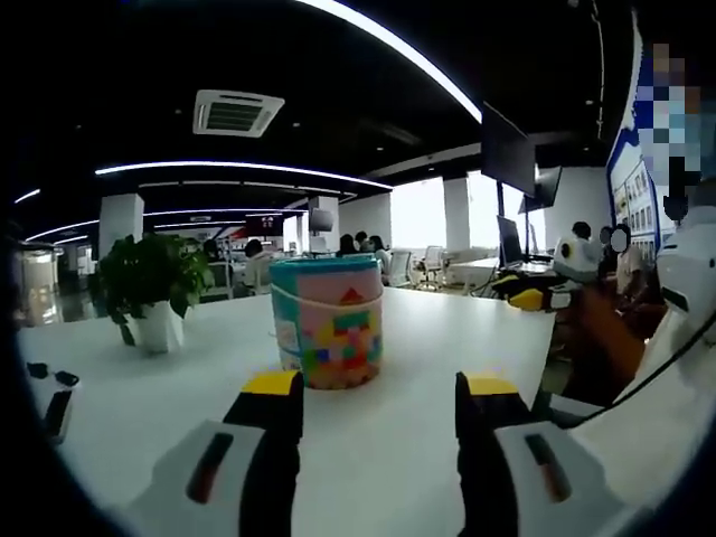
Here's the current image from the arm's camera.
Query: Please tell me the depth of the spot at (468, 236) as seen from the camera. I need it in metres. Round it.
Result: 4.8
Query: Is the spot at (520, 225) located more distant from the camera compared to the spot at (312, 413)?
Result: Yes
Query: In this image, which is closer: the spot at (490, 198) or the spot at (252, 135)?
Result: spot at (252, 135)
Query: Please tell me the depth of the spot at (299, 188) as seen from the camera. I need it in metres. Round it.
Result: 5.4
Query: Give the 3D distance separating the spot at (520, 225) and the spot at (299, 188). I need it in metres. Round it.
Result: 5.1
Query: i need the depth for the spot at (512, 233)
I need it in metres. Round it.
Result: 1.1
